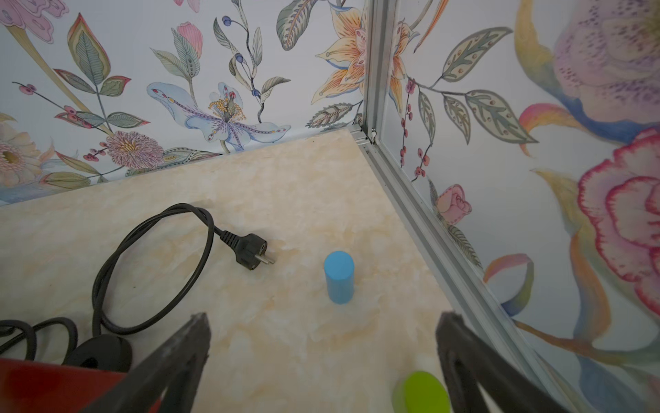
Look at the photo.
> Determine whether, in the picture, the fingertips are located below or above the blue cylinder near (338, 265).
below
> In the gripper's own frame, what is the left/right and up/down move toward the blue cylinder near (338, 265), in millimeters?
right: 14 millimetres and down: 67 millimetres
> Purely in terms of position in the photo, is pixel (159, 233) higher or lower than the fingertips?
higher
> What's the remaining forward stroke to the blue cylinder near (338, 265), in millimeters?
111 millimetres
